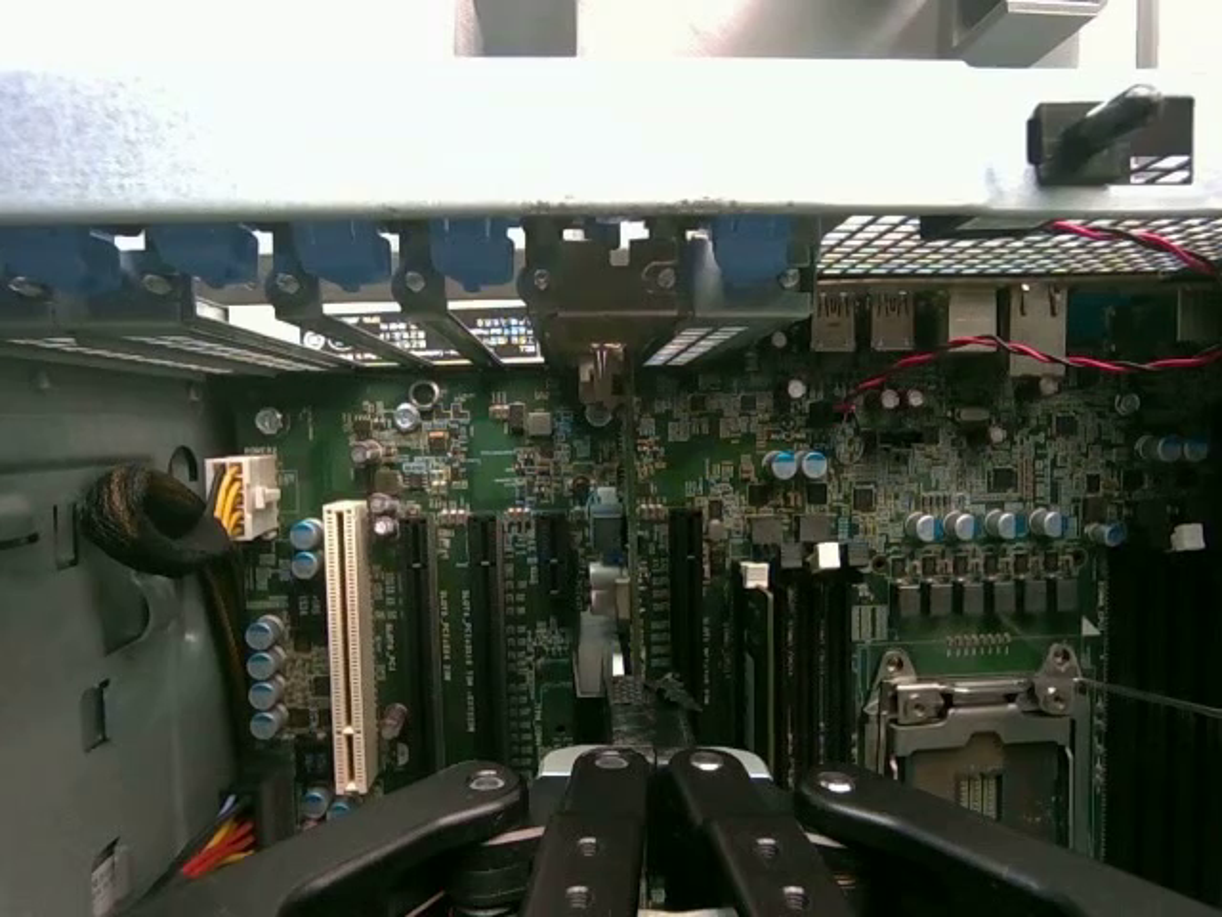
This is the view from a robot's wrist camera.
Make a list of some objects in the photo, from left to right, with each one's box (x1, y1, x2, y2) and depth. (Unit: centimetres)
1. blue plastic clip: [0, 227, 122, 296], 10.9 cm
2. blue plastic clip: [145, 224, 258, 288], 11.1 cm
3. white power connector: [204, 455, 281, 541], 21.2 cm
4. green computer motherboard: [233, 329, 1211, 850], 23.9 cm
5. blue silver capacitor: [244, 613, 284, 651], 22.7 cm
6. blue silver capacitor: [246, 646, 286, 680], 22.6 cm
7. blue silver capacitor: [248, 674, 286, 711], 22.6 cm
8. blue silver capacitor: [250, 705, 288, 741], 22.6 cm
9. blue silver capacitor: [288, 518, 325, 552], 22.4 cm
10. blue silver capacitor: [290, 550, 323, 581], 22.4 cm
11. blue plastic clip: [292, 222, 391, 292], 11.1 cm
12. blue silver capacitor: [300, 785, 334, 820], 22.8 cm
13. white PCI slot: [323, 501, 378, 795], 21.9 cm
14. black RAM slot: [399, 520, 445, 779], 23.2 cm
15. blue plastic clip: [430, 218, 514, 292], 11.3 cm
16. black RAM slot: [468, 514, 508, 762], 23.2 cm
17. black RAM slot: [535, 510, 577, 627], 23.2 cm
18. black RAM slot: [668, 508, 708, 707], 23.2 cm
19. blue plastic clip: [710, 216, 790, 287], 11.4 cm
20. blue silver capacitor: [800, 451, 829, 480], 23.0 cm

